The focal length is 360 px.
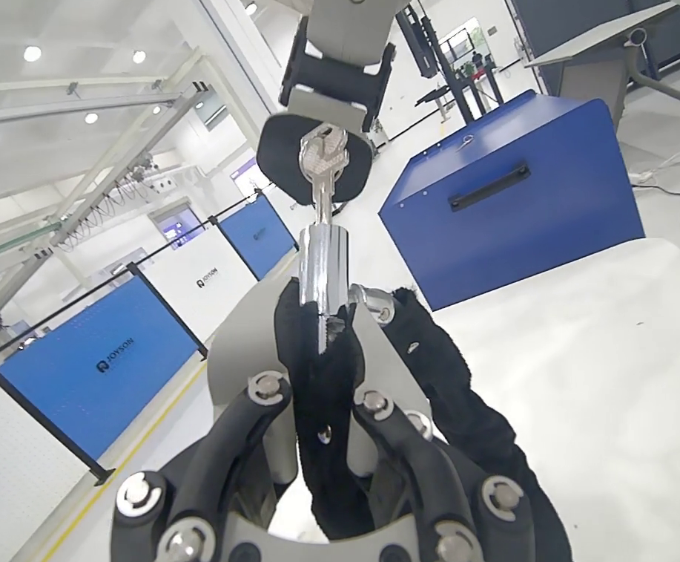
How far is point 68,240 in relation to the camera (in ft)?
17.22

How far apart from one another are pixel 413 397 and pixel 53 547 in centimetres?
305.4

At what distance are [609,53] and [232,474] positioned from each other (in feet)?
8.85

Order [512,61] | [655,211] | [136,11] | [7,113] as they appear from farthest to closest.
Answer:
1. [512,61]
2. [136,11]
3. [7,113]
4. [655,211]

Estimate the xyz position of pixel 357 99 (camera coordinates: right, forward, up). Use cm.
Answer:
(0.9, 18.2, 8.9)

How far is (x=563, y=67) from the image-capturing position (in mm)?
2533

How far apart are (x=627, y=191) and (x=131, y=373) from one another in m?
3.35

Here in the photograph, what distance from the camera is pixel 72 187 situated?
5.55 meters

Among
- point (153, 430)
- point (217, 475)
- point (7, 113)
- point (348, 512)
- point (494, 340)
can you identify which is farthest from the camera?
point (7, 113)

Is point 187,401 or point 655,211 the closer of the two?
point 655,211

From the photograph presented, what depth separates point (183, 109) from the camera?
5.55m

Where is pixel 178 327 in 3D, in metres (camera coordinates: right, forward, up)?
(-1.621, 3.450, -0.465)

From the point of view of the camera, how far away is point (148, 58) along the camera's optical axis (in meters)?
5.03

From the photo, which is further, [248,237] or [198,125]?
[198,125]

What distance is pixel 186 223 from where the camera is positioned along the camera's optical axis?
609.8cm

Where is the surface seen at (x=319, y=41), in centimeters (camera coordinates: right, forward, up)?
(-1.0, 17.5, 11.4)

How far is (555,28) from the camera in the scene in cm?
327.3

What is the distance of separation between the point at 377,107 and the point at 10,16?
16.510ft

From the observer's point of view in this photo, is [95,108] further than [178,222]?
No

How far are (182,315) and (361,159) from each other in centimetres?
377.9

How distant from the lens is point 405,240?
2.473 feet

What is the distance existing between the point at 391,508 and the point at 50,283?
21.298 feet

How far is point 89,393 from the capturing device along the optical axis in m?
2.54
